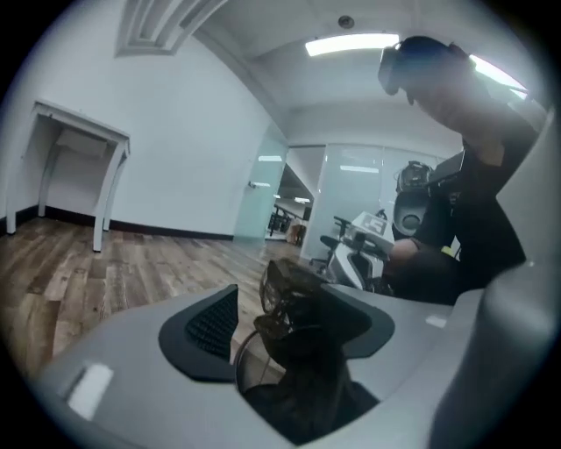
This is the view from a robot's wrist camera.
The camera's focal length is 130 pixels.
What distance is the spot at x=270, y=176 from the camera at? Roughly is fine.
275 centimeters
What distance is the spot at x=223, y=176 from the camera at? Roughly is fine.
184 centimeters
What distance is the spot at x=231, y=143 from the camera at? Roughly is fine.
180 centimeters
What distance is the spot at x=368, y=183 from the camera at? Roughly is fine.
208 centimeters
